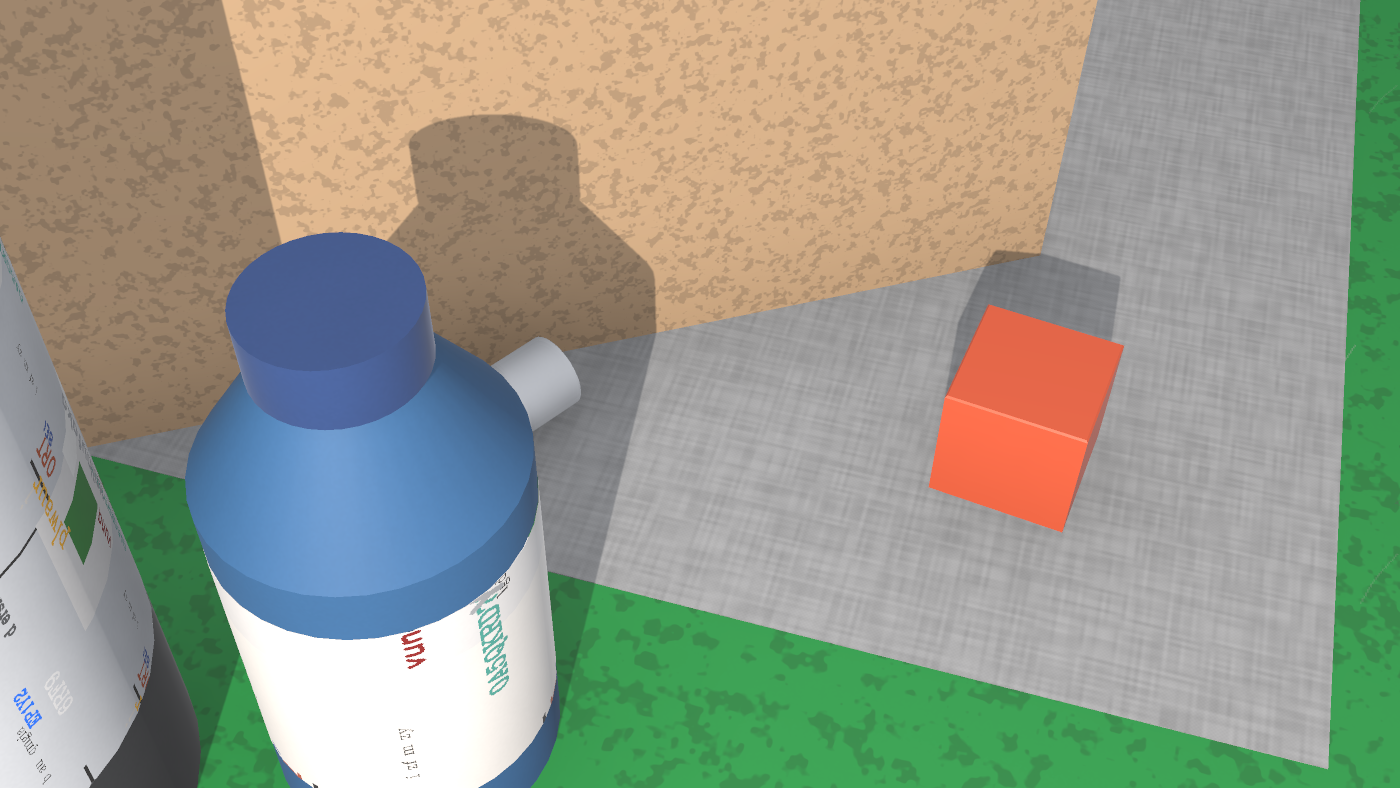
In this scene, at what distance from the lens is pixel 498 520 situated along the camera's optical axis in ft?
0.861

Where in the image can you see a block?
(1024,416)

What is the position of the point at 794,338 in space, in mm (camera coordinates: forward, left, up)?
(408, -24, 14)

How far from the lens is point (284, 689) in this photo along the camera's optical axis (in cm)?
28.0

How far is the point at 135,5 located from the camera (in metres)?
0.304

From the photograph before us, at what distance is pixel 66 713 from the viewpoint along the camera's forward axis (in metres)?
0.265

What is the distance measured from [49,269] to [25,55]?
0.053 m

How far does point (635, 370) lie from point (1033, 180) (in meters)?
0.111

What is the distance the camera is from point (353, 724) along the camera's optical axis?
281 millimetres

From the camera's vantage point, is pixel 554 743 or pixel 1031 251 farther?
pixel 1031 251

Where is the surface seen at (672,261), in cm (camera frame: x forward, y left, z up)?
(39.3, 0.7, 3.2)

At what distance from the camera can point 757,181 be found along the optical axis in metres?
0.382

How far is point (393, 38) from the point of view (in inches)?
12.81

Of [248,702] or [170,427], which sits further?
[170,427]

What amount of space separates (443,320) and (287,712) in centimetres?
12.3

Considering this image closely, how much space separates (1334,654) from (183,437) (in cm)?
26.4

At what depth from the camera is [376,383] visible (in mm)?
241

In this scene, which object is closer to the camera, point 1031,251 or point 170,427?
point 170,427
